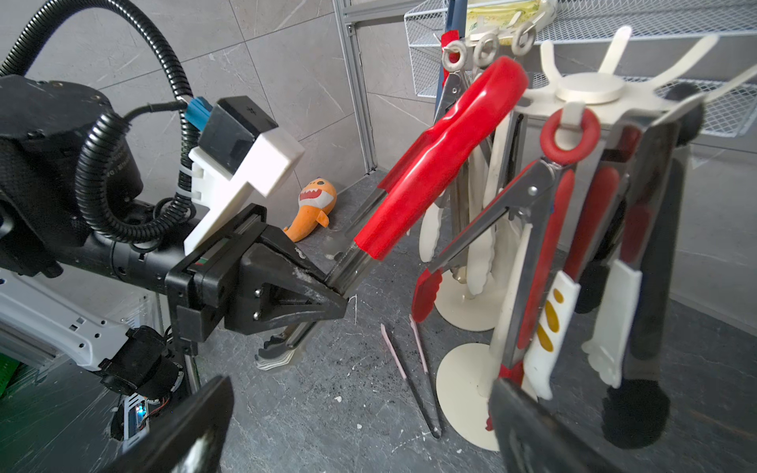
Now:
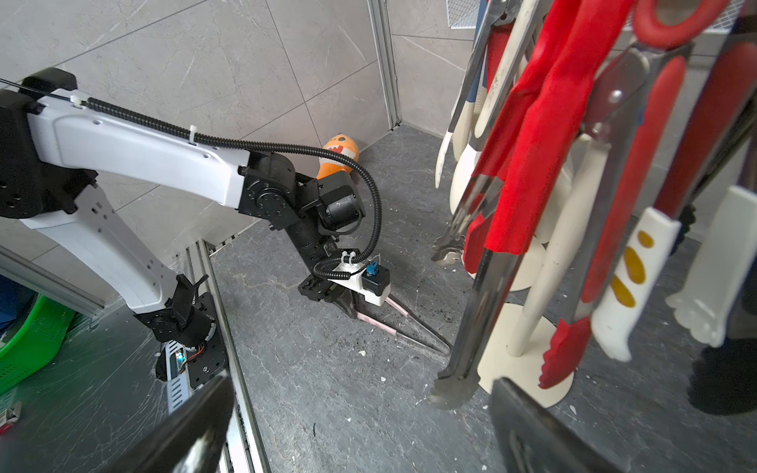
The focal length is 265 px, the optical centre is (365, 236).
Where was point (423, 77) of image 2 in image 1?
[396, 129]
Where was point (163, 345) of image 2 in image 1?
[122, 398]
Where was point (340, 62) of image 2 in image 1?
[320, 113]
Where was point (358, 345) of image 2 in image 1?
[334, 391]
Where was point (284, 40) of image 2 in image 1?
[268, 93]
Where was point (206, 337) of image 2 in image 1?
[172, 388]
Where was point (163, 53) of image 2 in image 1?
[148, 102]
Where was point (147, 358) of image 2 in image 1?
[101, 415]
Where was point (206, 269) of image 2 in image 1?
hidden
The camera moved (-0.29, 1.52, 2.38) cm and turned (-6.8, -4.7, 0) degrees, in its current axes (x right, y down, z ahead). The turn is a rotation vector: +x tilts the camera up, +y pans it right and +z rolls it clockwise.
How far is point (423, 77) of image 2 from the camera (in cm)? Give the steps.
Match in image 1: (396, 129)
Lens distortion: small, but non-square pixels can throw off triangulation
Depth ≈ 72.6 cm
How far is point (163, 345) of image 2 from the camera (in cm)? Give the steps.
Match in image 1: (122, 398)
Lens distortion: small, but non-square pixels can throw off triangulation
Depth ≈ 55.8 cm
